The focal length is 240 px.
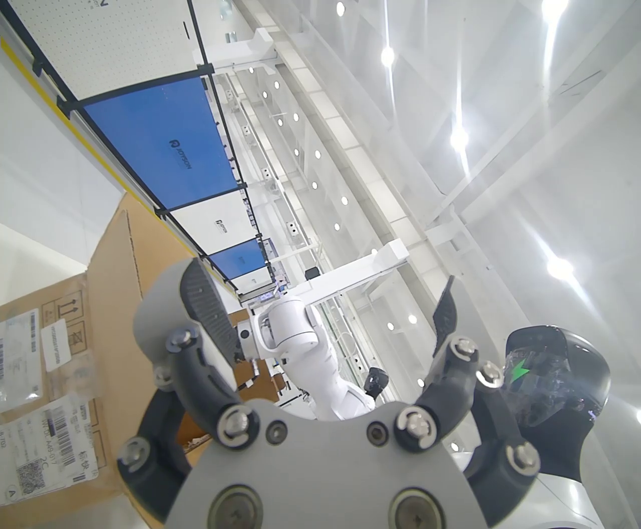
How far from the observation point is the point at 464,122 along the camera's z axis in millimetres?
4391

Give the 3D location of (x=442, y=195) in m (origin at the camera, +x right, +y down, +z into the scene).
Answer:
(2.590, -1.571, 5.308)

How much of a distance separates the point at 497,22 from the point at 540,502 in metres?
5.618

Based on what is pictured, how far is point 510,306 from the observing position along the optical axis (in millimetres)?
4664

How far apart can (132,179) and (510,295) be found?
6313mm

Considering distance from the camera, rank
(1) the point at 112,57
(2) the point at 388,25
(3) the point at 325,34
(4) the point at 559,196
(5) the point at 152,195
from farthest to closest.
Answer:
(3) the point at 325,34 → (2) the point at 388,25 → (4) the point at 559,196 → (5) the point at 152,195 → (1) the point at 112,57

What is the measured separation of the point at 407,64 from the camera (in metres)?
4.828

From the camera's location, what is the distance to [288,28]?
723.7cm

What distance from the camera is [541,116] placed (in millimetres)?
3421

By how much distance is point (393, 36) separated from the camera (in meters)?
4.785

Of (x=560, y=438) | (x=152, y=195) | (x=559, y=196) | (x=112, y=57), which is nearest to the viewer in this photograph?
(x=560, y=438)

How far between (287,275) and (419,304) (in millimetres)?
3888

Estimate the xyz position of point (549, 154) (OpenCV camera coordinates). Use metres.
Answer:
(3.498, -1.750, 3.516)

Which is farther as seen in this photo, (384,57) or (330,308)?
(330,308)

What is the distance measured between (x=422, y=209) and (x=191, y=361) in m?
6.445

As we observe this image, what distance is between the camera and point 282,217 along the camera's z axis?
8.001 m

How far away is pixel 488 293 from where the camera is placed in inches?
198.05

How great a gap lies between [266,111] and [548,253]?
945.7cm

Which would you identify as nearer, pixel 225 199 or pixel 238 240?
pixel 225 199

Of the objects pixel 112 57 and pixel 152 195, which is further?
pixel 152 195

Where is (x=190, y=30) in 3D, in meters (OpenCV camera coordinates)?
(-1.022, -1.743, 1.636)

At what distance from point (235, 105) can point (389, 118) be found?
218.01 inches

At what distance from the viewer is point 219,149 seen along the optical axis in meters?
2.579
